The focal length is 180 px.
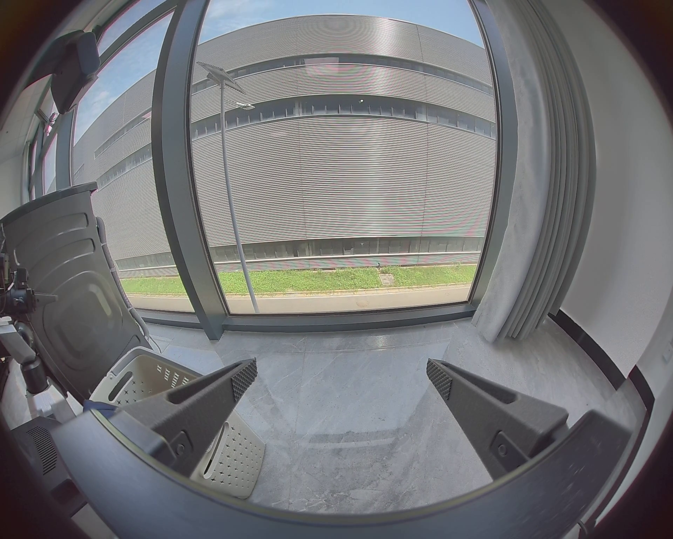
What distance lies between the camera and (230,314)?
3.048ft

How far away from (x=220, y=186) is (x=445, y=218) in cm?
101.2

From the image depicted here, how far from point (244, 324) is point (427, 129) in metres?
1.241

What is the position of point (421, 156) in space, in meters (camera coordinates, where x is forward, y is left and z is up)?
(0.638, -0.346, 0.466)

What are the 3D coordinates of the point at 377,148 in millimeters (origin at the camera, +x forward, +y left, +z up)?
(627, -157, 472)

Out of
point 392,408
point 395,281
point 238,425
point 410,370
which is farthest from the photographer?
point 395,281

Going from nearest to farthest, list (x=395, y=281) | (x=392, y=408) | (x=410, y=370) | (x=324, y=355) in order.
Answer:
(x=392, y=408) → (x=410, y=370) → (x=324, y=355) → (x=395, y=281)

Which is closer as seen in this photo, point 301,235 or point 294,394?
point 294,394

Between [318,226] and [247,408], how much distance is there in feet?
2.501

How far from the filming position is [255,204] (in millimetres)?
703

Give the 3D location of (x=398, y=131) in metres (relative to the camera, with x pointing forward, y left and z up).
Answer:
(0.595, -0.242, 0.544)

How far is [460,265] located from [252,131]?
3.788ft

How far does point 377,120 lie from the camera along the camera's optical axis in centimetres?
57.5

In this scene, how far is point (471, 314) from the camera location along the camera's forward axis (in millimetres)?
892

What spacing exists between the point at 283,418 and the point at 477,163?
1300 mm

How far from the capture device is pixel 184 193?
1.916 feet

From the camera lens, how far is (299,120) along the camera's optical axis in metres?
0.568

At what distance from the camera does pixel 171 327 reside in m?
0.853

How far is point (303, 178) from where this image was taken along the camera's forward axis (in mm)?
670

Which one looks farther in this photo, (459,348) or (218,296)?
(218,296)

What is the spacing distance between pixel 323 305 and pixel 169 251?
34.91 inches

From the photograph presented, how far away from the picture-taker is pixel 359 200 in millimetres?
717

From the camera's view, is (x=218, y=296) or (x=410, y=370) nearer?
(x=410, y=370)
